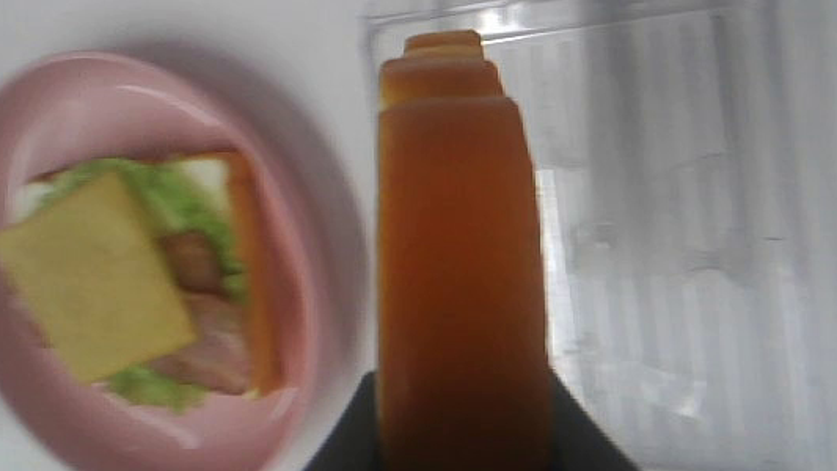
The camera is 0.298 m above the work surface.
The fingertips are 0.192 m off the work surface.
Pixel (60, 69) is 0.026 m above the work surface.
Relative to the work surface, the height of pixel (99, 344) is 0.035 m.
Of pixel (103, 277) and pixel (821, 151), pixel (103, 277) is higher.
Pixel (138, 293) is 0.037 m above the work surface.
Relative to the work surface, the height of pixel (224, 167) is 0.023 m.
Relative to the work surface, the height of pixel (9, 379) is 0.026 m.
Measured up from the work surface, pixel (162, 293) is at 0.038 m.
